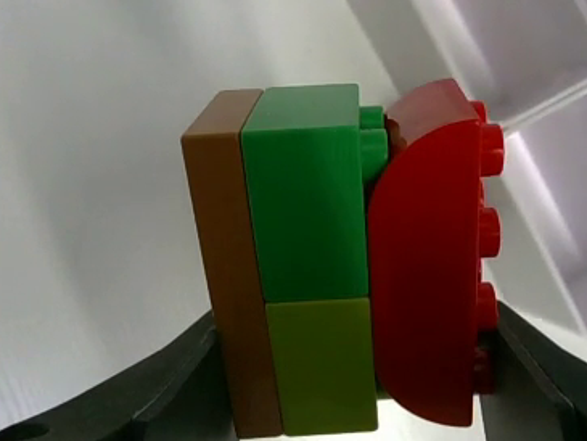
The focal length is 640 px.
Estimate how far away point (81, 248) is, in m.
0.275
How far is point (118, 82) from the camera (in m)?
0.278
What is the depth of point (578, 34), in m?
0.240
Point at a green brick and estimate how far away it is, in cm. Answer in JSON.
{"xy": [320, 340], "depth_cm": 11.6}
